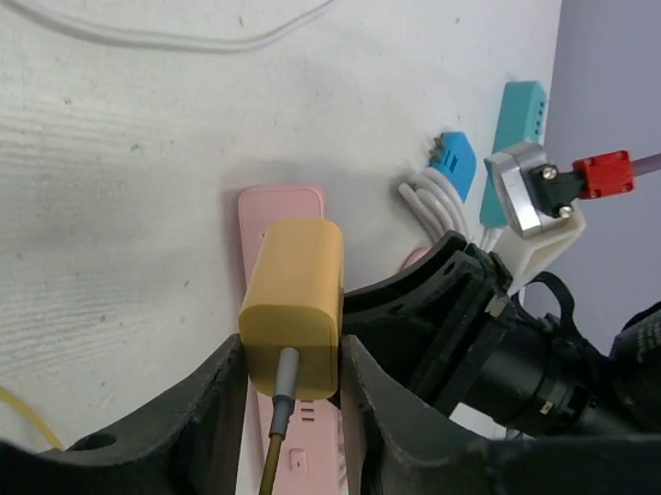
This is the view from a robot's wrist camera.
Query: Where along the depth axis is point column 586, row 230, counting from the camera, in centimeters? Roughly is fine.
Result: Around 67 cm
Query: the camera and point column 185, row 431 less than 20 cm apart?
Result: Yes
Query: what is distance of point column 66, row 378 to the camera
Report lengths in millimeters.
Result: Around 195 mm
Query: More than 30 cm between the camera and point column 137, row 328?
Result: No
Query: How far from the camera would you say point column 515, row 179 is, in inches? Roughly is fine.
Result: Around 9 in
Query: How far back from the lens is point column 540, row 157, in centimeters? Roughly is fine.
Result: Around 21 cm
